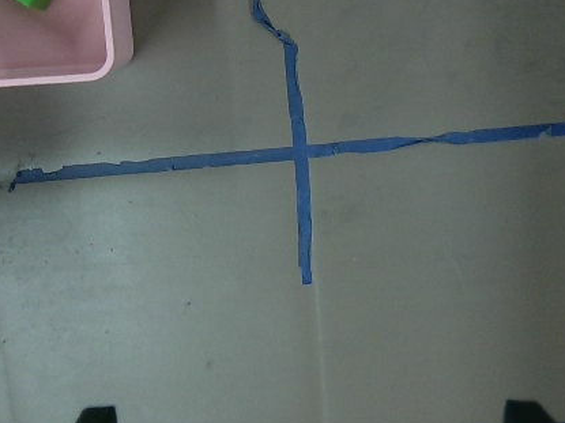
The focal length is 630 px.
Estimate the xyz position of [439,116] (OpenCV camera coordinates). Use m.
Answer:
(0.113, -0.069, 0.461)

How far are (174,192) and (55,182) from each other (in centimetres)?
8.9

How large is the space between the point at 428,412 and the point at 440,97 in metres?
0.248

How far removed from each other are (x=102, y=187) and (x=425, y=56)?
253 millimetres

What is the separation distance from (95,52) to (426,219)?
0.885 feet

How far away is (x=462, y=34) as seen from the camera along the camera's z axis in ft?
1.472

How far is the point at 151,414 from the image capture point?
50.6cm

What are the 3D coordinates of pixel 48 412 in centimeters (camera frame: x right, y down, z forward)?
(-18.7, 16.1, 50.4)

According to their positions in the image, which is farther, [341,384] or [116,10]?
[341,384]

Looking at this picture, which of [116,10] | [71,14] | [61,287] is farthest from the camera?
[61,287]

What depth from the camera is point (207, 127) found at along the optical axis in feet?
1.502

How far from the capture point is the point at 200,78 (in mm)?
450

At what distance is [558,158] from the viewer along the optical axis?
1.543ft

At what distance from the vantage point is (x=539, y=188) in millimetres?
475

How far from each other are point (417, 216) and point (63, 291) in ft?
0.900

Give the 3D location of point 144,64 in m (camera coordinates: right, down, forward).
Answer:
(-0.098, -0.105, 0.447)

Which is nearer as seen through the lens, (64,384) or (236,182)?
(236,182)

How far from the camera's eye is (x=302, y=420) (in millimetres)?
510

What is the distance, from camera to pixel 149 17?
1.443 ft

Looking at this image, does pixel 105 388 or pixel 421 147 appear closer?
pixel 421 147

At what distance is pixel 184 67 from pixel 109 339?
0.217 m

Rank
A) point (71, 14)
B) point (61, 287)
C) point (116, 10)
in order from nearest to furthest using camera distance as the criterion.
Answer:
point (116, 10)
point (71, 14)
point (61, 287)

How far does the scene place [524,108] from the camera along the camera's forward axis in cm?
46.1
